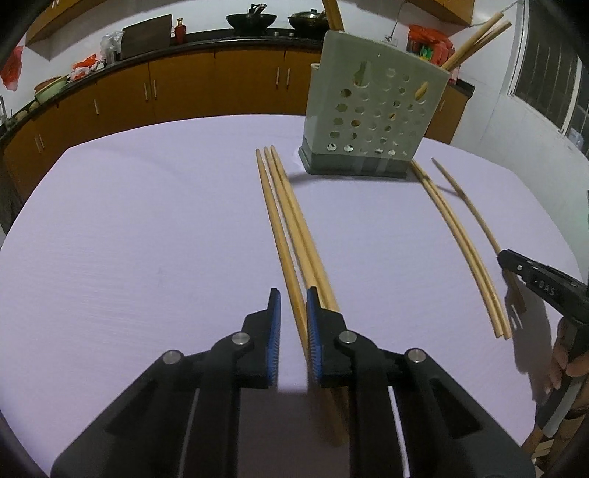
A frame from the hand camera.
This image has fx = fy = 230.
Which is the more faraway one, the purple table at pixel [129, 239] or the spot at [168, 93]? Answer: The spot at [168, 93], by depth.
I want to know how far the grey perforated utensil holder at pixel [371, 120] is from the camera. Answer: About 7.2 inches.
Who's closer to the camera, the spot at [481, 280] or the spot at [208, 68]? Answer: The spot at [481, 280], I think.
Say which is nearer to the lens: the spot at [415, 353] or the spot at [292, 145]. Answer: The nearer one is the spot at [415, 353].
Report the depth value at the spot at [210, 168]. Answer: About 8.4 inches.
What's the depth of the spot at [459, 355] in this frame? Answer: The camera is 4.5 inches from the spot at [459, 355].
